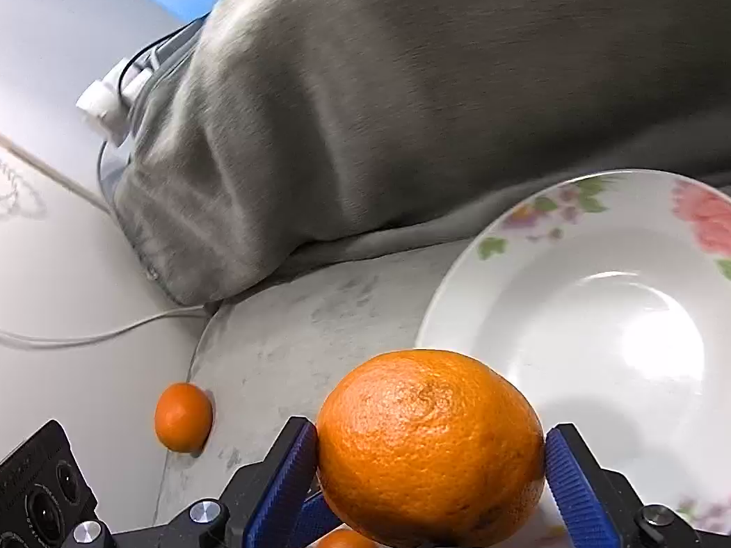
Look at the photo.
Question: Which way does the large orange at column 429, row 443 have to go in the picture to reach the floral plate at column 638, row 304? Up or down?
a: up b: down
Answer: a: up

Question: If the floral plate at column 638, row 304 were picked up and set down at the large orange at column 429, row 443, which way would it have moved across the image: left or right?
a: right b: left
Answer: b: left

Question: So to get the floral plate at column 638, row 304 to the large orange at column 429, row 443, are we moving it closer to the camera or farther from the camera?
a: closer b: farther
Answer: a: closer

